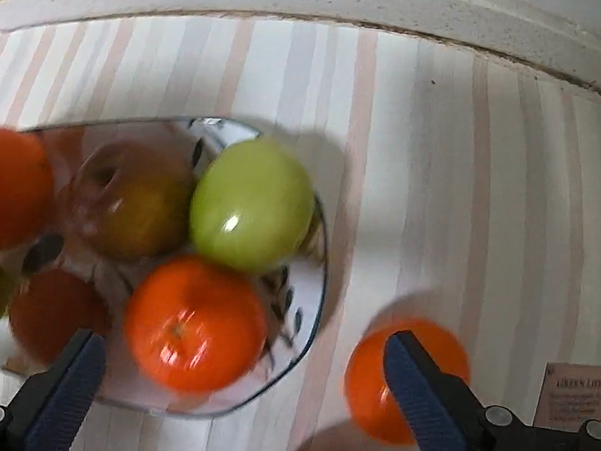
Which is safer from a crop that removes the bottom part of the photo, the apple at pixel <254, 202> or the orange at pixel <194, 325>?
(a) the orange (b) the apple
(b) the apple
Using the usual image convention with the origin at the top-left corner, which has a smaller row index: the apple or the orange at pixel <194, 325>?
(a) the apple (b) the orange
(a) the apple
